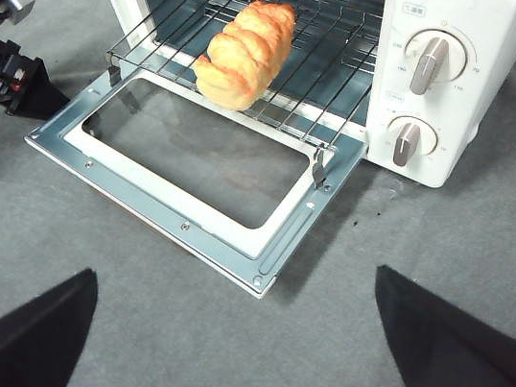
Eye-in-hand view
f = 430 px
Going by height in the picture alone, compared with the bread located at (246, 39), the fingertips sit lower.
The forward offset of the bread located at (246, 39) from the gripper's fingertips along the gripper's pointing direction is 262 millimetres.
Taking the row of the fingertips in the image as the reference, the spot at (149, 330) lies below it.
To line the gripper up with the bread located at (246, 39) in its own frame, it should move 8 millimetres right and 49 millimetres up.
